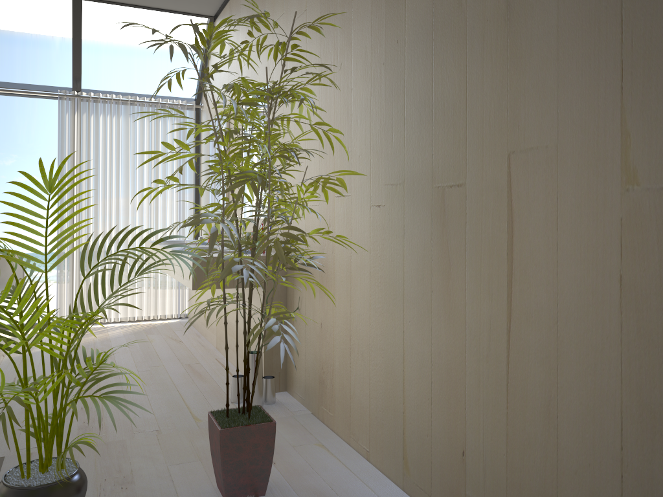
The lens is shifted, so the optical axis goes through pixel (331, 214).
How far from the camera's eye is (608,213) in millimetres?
1282

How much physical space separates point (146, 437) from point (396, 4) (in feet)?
6.96

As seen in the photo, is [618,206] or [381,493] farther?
[381,493]

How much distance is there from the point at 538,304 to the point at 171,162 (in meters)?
4.50

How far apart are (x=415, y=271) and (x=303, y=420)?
1.20 metres

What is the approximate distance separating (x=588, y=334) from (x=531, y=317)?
18 centimetres

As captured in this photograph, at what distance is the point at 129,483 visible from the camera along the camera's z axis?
2.12 m

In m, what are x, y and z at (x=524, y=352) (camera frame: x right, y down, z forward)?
(0.51, 0.37, 1.52)

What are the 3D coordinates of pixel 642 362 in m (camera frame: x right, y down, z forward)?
(0.65, 0.31, 1.20)

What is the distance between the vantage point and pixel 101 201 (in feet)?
17.1

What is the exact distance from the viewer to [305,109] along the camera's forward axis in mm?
3008

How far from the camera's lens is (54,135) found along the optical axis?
1439cm

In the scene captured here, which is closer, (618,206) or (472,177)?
(618,206)

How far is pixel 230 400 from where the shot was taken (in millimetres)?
3091

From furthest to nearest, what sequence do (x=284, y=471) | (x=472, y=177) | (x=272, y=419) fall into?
(x=284, y=471), (x=272, y=419), (x=472, y=177)

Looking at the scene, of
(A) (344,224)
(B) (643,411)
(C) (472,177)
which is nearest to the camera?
(B) (643,411)

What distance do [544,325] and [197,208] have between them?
132 centimetres

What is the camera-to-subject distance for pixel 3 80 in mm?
13931

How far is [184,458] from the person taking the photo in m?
2.34

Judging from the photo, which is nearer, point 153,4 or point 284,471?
point 284,471

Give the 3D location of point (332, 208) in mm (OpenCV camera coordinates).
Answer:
(5, -28, 2682)

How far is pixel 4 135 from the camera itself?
1394cm

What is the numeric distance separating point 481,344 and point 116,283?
4.31m
